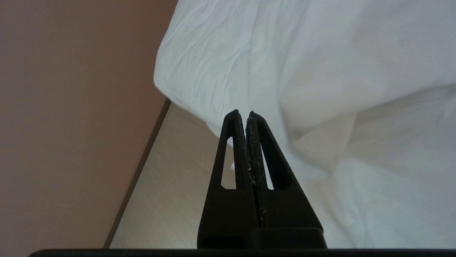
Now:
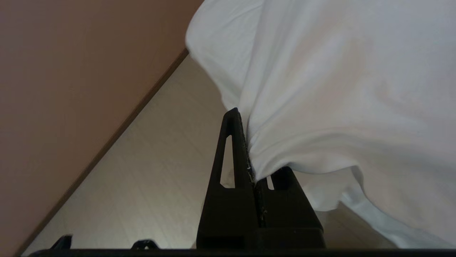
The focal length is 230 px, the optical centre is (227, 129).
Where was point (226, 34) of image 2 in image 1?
[180, 73]
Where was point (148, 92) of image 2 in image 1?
[154, 128]
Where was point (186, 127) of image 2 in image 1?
[193, 153]
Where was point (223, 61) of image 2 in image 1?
[183, 97]
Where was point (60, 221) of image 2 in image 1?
out of view
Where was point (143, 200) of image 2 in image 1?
[171, 230]
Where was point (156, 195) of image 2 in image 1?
[181, 224]
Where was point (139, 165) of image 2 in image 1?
[161, 198]
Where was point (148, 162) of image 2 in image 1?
[168, 194]
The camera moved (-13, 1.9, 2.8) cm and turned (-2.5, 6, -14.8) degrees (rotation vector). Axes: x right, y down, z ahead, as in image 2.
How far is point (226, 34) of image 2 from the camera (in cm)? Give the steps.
In image 1: (180, 73)
Lens distortion: small
Without the rotation = (180, 73) rotated by (2.5, -6, 14.8) degrees = (172, 47)
Disparity in x = 172 - 226 = -54 px
Pixels from centre = 172 - 227 = -55 px
Depth = (focal length · move right - pixels from centre · move ahead) / disparity = (230 · (-13) - (-55) · 2.8) / (-54) = (-2990 - (-154)) / (-54) = -2836 / (-54) = 52.5 cm
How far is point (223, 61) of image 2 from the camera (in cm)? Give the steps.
In image 1: (183, 97)
Lens distortion: small
Without the rotation = (183, 97) rotated by (2.5, -6, 14.8) degrees = (169, 72)
Disparity in x = 169 - 223 = -54 px
Pixels from centre = 169 - 227 = -58 px
Depth = (focal length · move right - pixels from centre · move ahead) / disparity = (230 · (-13) - (-58) · 2.8) / (-54) = (-2990 - (-162.4)) / (-54) = -2827.6 / (-54) = 52.4 cm
